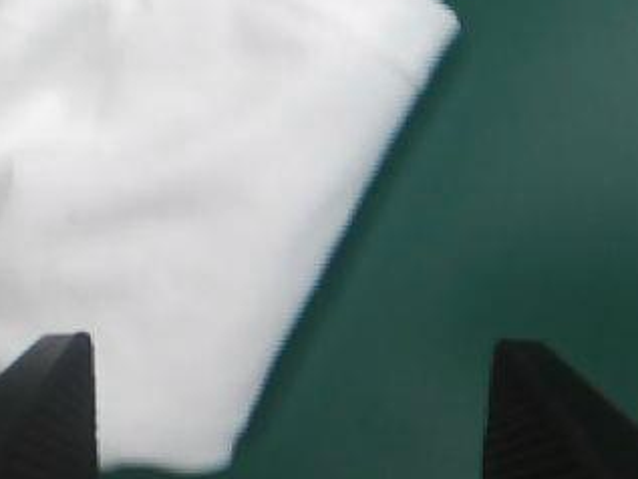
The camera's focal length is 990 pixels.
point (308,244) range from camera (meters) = 0.27
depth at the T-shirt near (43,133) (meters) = 0.29
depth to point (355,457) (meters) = 0.28
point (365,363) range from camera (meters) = 0.28
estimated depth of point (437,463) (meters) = 0.27
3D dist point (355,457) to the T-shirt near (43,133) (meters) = 0.13
